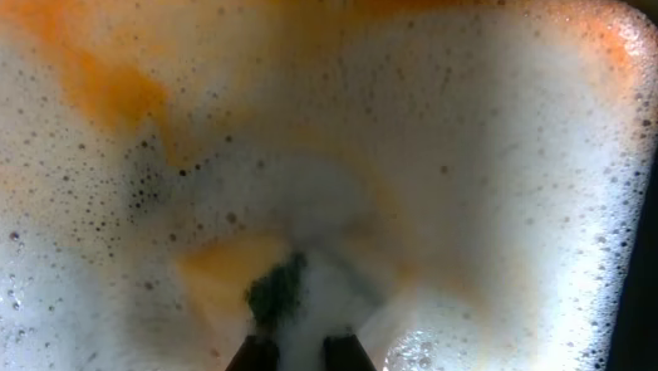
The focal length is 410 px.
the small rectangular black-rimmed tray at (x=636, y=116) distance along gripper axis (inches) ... 0.5
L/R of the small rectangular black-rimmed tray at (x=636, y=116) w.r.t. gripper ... right
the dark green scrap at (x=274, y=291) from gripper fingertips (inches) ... 0.6
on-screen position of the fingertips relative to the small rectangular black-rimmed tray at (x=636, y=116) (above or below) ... below
